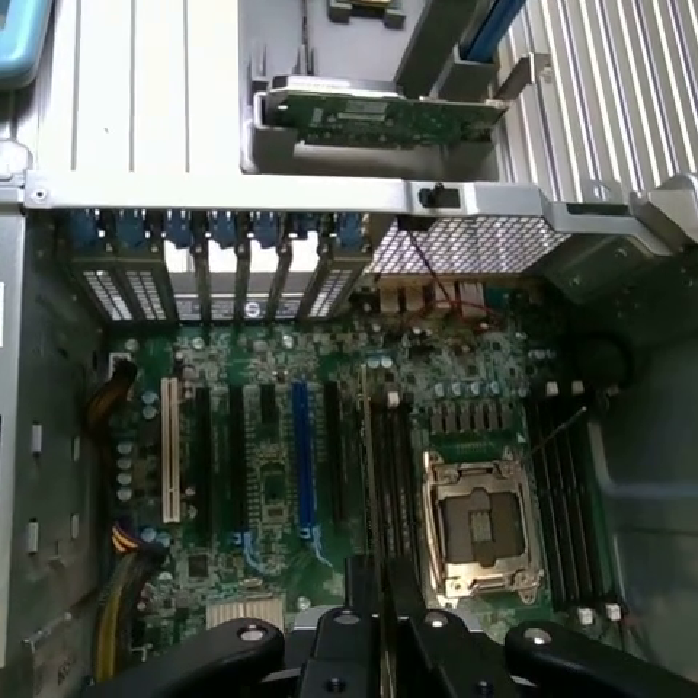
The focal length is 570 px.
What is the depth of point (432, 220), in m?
0.27
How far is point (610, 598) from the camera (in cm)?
37.4
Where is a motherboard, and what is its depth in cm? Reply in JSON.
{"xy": [284, 451], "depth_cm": 36.7}
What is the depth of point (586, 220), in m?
0.29
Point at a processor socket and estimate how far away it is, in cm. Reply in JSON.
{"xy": [482, 531], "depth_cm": 37.8}
